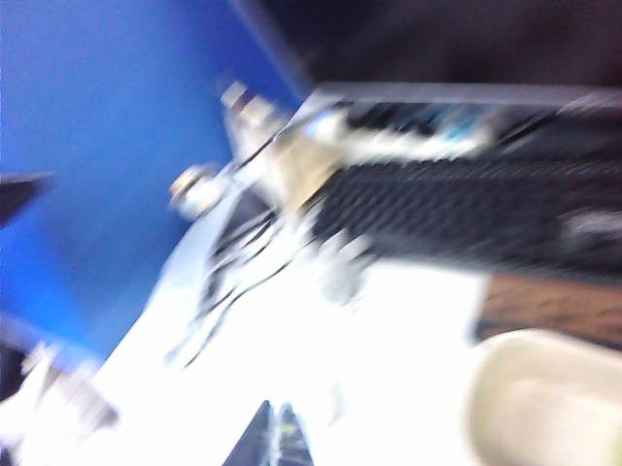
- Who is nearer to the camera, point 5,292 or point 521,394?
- point 521,394
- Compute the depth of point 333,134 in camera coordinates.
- 60.6 cm
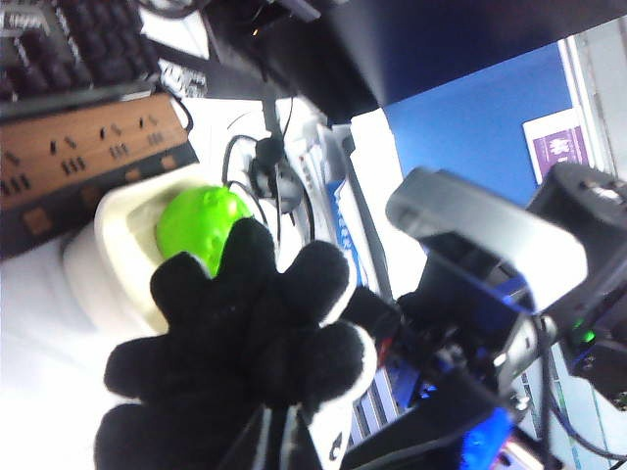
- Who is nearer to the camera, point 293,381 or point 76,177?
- point 293,381
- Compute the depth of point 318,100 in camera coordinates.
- 77.6 cm
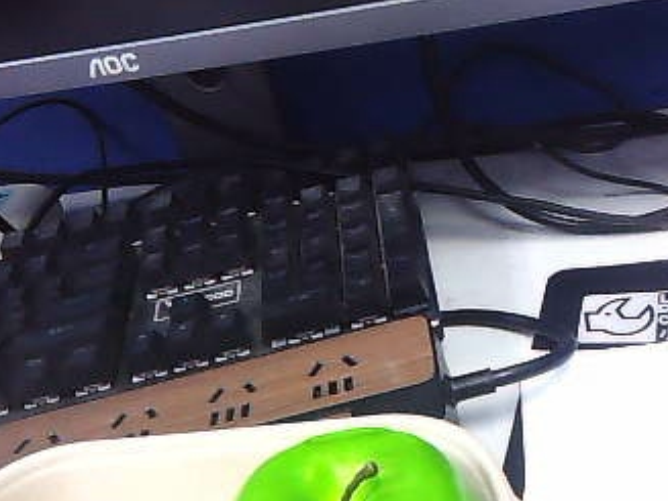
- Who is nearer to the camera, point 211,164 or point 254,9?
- point 254,9
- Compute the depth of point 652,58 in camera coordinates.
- 54.1 cm
